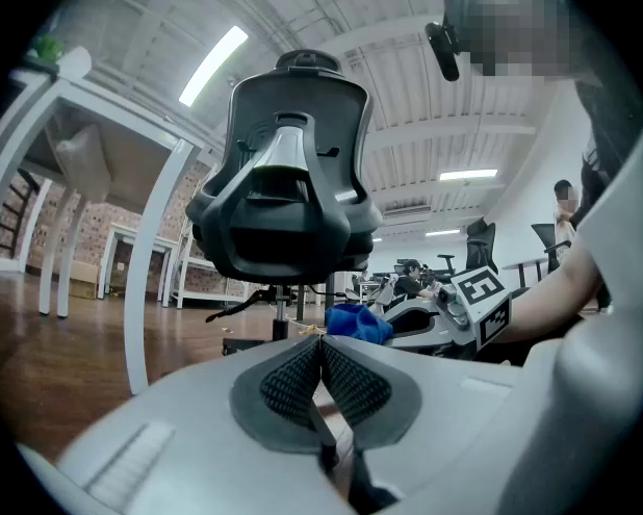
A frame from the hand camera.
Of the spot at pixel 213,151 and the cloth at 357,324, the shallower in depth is the cloth at 357,324.
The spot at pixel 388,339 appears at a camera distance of 186 mm.
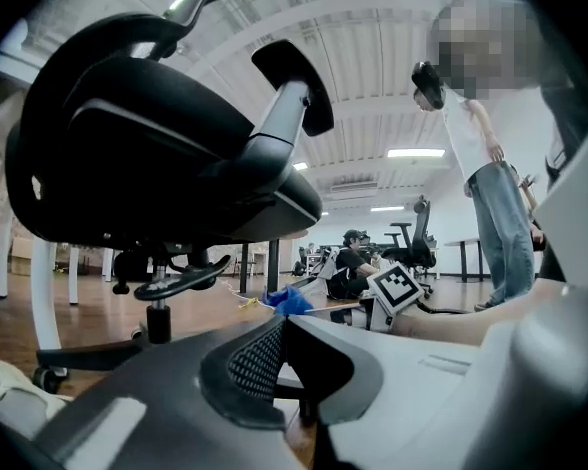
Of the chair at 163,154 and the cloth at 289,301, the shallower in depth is the chair.
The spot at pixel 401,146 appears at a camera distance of 2813 mm.
